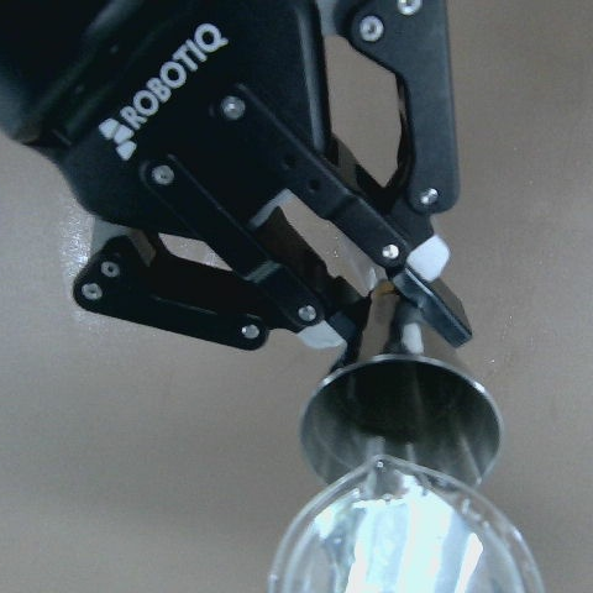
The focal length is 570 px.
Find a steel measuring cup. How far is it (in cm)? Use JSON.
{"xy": [400, 402], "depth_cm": 15.2}
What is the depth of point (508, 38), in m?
0.36
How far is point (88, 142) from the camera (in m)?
0.15
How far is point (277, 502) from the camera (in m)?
0.49
